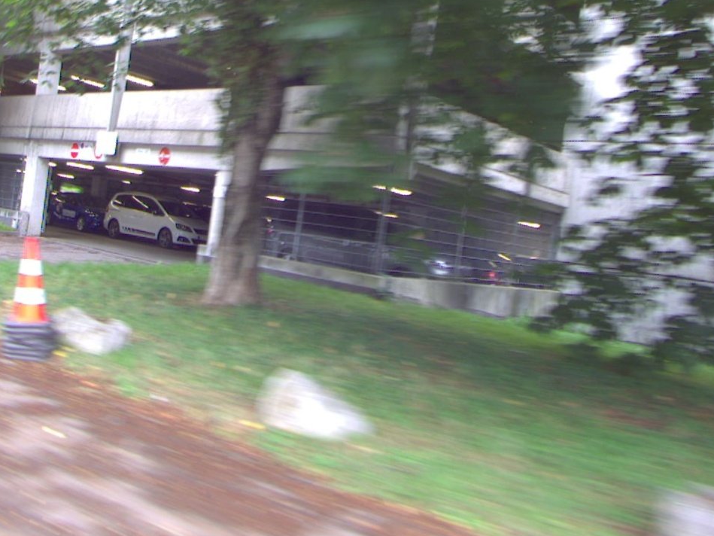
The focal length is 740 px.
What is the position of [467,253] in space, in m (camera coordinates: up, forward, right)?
(0.29, 15.27, 2.16)

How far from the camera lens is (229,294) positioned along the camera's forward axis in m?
9.13

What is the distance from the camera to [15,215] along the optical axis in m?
19.7

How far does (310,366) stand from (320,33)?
410 cm

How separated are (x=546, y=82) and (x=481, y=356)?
4226mm

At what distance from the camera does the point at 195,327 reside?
8213 mm

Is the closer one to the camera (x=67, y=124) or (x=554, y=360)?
(x=554, y=360)

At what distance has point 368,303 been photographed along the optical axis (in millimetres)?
11565

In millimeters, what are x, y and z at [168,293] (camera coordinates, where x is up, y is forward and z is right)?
(-341, 9996, -2594)

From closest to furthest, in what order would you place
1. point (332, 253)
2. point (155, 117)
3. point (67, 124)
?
point (332, 253) < point (155, 117) < point (67, 124)

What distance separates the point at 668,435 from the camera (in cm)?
645

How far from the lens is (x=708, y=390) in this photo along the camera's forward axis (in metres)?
9.06

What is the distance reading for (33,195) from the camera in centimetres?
1963

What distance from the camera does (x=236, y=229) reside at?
9.05 m

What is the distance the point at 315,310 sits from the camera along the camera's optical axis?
989cm

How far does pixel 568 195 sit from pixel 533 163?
1368cm

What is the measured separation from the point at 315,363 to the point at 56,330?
2.55 metres

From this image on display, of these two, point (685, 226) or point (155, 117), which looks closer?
point (685, 226)

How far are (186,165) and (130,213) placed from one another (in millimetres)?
10380

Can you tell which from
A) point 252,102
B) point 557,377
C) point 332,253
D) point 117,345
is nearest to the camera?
point 117,345

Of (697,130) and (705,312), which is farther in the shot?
(705,312)

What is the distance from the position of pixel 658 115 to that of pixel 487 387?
4.37 meters

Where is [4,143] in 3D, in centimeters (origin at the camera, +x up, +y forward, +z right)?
(353, 2078, -1044)
